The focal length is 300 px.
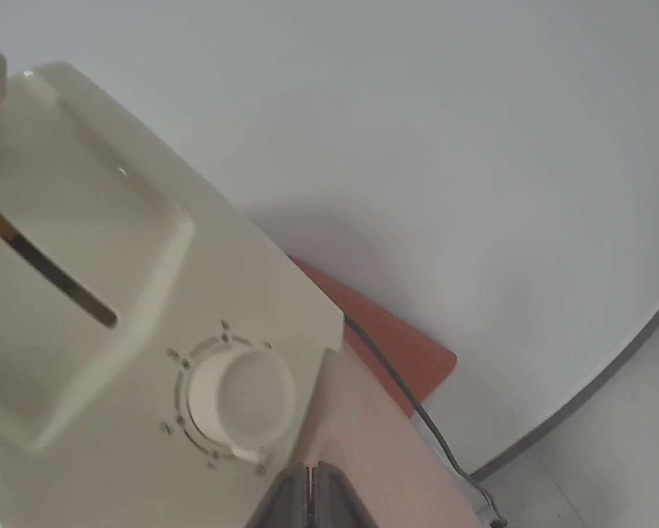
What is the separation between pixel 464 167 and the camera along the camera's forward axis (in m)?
0.277

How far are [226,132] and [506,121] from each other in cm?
25.9

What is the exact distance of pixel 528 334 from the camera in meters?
0.385

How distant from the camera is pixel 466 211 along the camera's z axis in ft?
0.963

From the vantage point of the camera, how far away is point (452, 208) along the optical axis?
0.290 m

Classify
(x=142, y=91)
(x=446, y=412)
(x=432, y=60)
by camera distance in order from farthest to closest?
1. (x=446, y=412)
2. (x=432, y=60)
3. (x=142, y=91)

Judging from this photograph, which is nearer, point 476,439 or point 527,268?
point 527,268

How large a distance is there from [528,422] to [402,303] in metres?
0.466

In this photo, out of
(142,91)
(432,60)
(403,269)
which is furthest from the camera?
(403,269)

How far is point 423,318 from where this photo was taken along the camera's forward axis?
33.2 centimetres

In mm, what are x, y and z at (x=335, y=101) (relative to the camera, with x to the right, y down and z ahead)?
(5, -133, 235)

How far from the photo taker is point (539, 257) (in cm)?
33.5

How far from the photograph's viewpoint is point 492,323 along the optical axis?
1.178 ft

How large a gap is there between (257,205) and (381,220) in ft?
0.368

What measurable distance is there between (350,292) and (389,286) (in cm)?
4.3

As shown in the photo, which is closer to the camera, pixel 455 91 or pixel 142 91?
pixel 142 91

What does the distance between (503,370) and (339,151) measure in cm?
39.0

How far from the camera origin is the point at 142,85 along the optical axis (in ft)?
0.652

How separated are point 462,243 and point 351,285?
12.5cm

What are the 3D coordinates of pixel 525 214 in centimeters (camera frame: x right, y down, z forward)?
(21.8, -6.1, 30.9)

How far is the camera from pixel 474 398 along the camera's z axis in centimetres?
41.5

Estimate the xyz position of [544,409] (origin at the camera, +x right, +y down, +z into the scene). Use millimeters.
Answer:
(448, 281, 498)

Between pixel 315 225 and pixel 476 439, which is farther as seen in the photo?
pixel 476 439
